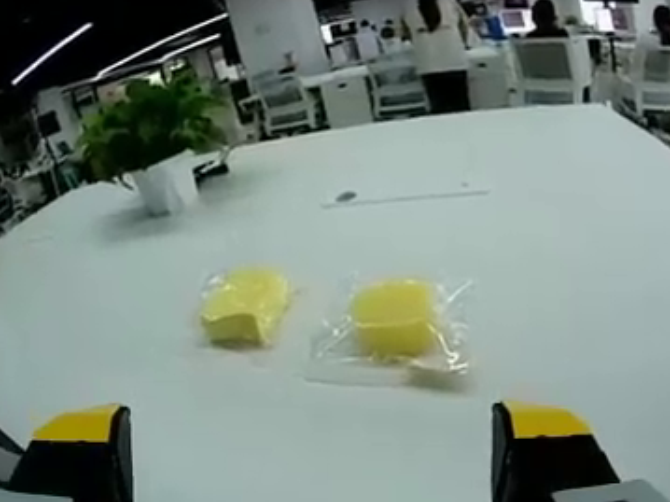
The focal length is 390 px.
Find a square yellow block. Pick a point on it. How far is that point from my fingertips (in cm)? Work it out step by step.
Where the fingertips would meet: pixel (341, 397), depth ≈ 12.8 cm
Square yellow block: pixel (390, 310), depth ≈ 34.6 cm
Ahead = object depth - fingertip depth = 34.6 - 12.8 = 21.8 cm
Right of the fingertips ≈ 6.3 cm
Down from the fingertips ≈ 1.1 cm
Total distance = sqrt(ahead^2 + right^2 + down^2) = sqrt(21.8^2 + 6.3^2 + 1.1^2) = 22.7 cm
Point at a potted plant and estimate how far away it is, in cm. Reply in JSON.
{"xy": [142, 137], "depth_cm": 77.2}
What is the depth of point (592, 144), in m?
0.650
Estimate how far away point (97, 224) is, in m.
1.047
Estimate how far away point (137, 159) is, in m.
0.828
